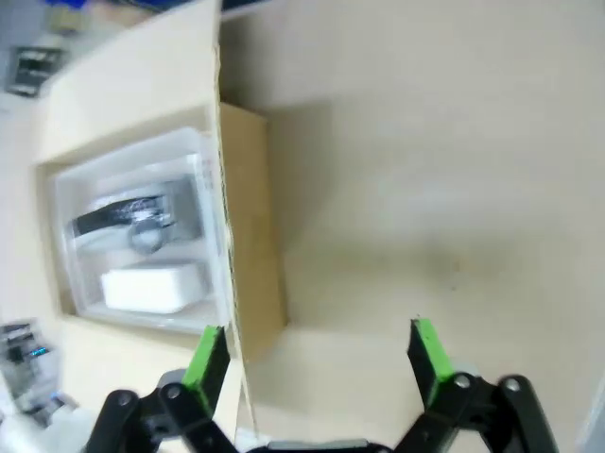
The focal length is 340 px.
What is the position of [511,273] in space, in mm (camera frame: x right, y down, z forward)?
(206, 40, 303)

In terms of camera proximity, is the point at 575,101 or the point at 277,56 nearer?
the point at 575,101

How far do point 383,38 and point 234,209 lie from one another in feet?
0.757

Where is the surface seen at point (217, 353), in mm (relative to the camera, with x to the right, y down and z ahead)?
(-35, 47, 126)

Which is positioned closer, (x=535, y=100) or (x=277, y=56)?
(x=535, y=100)

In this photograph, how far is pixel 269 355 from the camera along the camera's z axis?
16.84 inches

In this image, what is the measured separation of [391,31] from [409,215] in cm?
19.4

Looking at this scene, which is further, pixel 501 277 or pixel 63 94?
pixel 63 94

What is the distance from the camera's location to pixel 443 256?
0.327 metres

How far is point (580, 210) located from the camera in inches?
10.49

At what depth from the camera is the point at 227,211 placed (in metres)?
0.291

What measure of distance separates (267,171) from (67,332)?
41.9cm

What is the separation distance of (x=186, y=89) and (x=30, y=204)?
0.623 metres

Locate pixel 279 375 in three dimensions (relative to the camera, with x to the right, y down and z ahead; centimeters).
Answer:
(-3.7, 18.8, 42.9)

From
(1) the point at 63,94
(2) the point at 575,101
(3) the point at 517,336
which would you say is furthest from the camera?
(1) the point at 63,94

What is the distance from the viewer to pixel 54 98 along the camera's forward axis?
0.392 m

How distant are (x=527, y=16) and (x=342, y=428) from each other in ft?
1.773

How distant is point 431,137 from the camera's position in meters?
0.313

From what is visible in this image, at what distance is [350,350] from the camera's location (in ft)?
1.257

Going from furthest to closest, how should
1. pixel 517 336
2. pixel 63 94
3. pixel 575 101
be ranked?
pixel 63 94
pixel 517 336
pixel 575 101

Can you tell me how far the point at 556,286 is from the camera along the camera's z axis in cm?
28.5

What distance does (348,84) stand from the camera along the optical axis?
332 millimetres

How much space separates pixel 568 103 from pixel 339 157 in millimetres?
252
